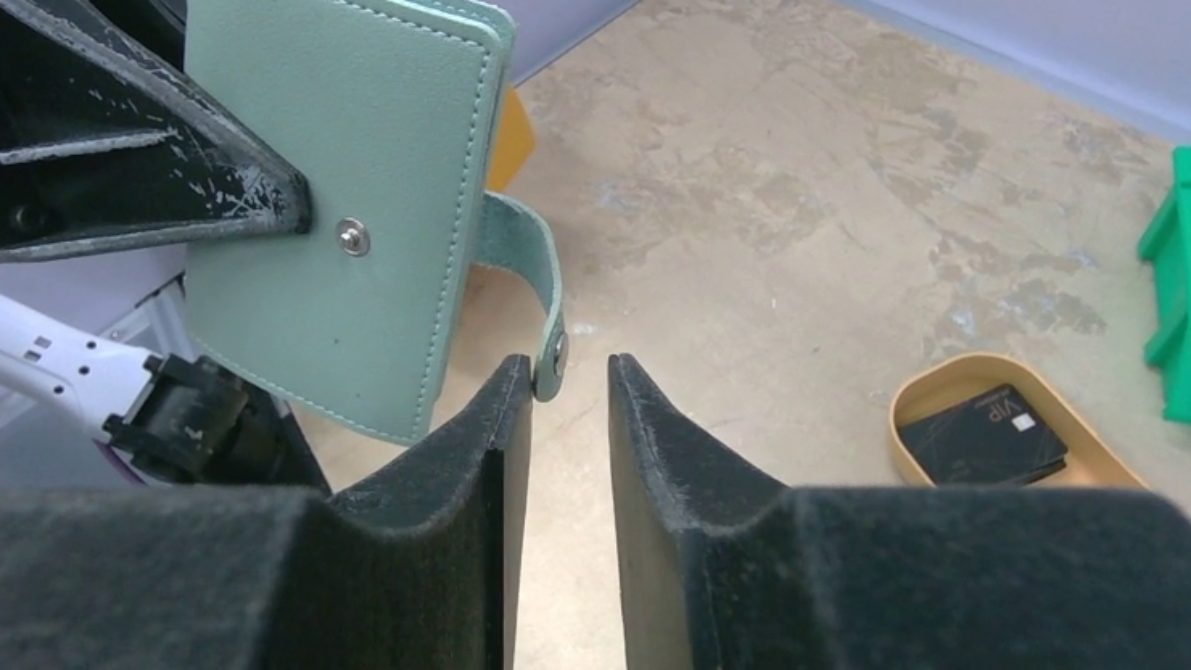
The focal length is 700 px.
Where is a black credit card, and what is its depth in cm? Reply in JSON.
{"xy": [987, 443], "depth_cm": 44.3}
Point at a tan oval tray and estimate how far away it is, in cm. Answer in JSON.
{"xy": [972, 372], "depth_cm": 46.4}
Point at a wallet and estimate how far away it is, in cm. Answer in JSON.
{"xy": [351, 58], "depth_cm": 14.0}
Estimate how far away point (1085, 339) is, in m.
0.49
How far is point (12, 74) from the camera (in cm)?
15.8
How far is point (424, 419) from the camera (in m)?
0.17
